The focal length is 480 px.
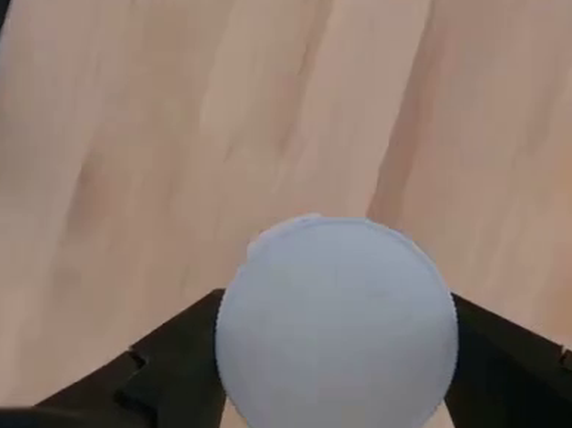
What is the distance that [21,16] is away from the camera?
0.235 meters

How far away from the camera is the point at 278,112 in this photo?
233 millimetres

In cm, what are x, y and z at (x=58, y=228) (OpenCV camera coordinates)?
(-11.0, 0.7, 23.2)

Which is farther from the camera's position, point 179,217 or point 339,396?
point 179,217

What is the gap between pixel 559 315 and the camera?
0.231 metres

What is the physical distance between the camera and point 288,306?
0.088m

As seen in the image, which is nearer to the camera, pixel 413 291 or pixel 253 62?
pixel 413 291

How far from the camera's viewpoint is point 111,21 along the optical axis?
0.235 metres

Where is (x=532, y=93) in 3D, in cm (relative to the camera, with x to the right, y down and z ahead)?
(12.1, -5.9, 23.4)

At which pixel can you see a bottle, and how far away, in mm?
[337,337], 86 mm

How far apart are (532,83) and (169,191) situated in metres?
0.186

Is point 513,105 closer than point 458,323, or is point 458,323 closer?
point 458,323

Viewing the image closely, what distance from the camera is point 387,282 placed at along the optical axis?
0.289 ft

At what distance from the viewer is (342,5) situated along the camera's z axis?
0.235m

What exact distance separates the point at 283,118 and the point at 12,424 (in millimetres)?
209

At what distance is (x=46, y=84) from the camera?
0.234m

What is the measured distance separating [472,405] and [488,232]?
0.538 feet
